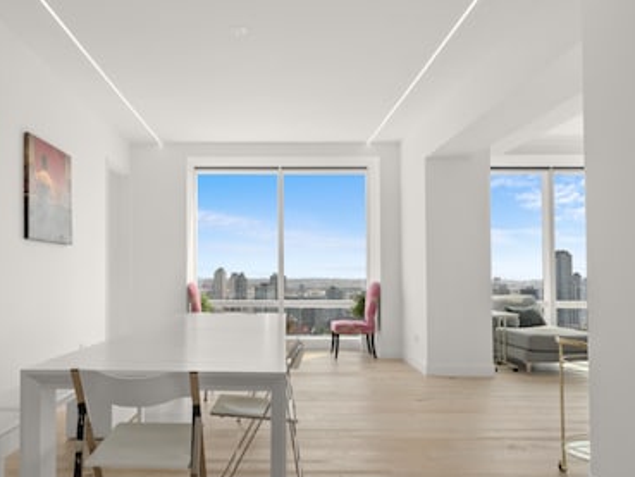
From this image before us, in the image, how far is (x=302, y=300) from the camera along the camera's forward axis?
8442 mm

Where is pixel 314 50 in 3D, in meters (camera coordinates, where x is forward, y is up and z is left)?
(4.72, 1.52, 0.04)

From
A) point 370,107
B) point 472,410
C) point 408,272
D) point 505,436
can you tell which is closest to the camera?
point 505,436

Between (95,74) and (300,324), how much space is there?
184 inches

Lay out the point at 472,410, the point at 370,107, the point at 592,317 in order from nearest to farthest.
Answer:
the point at 592,317 < the point at 472,410 < the point at 370,107

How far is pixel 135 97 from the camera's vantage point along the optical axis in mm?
5769

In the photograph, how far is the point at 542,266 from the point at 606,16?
6.22 m

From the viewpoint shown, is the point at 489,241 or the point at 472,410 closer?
the point at 472,410

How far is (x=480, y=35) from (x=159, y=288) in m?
5.14

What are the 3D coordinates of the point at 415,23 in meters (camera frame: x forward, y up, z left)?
(4.26, 1.55, -0.70)

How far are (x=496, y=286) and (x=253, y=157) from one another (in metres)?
4.11

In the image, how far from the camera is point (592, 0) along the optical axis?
305cm

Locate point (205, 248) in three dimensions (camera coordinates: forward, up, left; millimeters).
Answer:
(8466, -170, 1720)

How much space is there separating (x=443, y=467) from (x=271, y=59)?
11.4ft

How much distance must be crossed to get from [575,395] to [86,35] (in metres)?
5.34

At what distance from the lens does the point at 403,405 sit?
16.0ft

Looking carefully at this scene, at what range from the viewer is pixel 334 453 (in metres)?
3.49

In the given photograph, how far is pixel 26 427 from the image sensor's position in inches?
80.2

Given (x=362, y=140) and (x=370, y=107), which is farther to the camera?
(x=362, y=140)

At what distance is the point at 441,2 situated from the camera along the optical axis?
3.96 m

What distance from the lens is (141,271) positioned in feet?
24.8

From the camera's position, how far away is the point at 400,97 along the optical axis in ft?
19.5

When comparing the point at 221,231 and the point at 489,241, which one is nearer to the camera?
the point at 489,241
